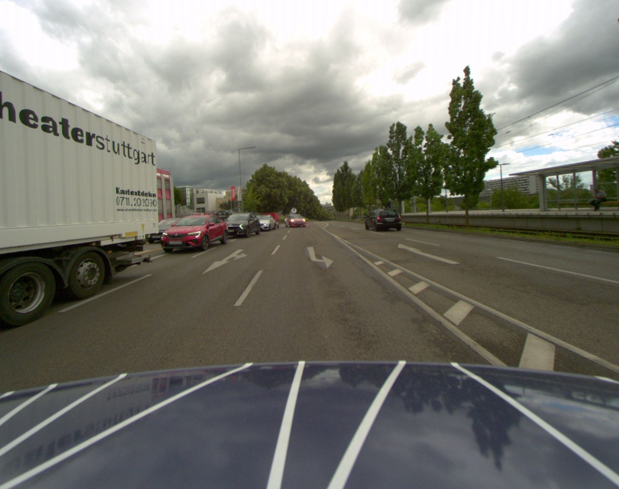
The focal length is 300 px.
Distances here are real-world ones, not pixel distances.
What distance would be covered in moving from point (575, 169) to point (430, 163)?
320 inches

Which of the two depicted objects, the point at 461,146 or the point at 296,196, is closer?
the point at 461,146

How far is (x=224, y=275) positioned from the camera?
8188 millimetres

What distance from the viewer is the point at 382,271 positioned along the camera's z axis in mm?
8193

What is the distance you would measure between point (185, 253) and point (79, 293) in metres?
7.44

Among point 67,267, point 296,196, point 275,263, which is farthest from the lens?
point 296,196

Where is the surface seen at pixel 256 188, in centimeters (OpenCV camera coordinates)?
(-988, -1053, 5488)

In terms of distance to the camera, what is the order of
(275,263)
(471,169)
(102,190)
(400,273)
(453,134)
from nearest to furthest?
(102,190) < (400,273) < (275,263) < (471,169) < (453,134)

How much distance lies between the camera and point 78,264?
5580 mm

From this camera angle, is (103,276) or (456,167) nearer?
(103,276)

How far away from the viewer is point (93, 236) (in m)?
5.79

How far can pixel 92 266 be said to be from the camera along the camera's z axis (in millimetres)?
5934

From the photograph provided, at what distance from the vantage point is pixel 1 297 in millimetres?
4095

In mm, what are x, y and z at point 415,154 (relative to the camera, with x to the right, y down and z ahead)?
(8218, -7057, 22589)

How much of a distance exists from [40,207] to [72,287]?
5.35 feet

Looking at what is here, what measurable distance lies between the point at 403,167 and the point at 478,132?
10.8 metres

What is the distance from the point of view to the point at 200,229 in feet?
41.9

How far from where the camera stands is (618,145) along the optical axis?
26882 mm

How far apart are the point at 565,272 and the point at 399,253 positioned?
4662 mm

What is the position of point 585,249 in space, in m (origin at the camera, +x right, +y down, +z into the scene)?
(8.71, 0.12, 9.67)

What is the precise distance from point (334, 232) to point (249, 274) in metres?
15.2

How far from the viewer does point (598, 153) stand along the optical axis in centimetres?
3106

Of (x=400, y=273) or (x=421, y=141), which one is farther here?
(x=421, y=141)
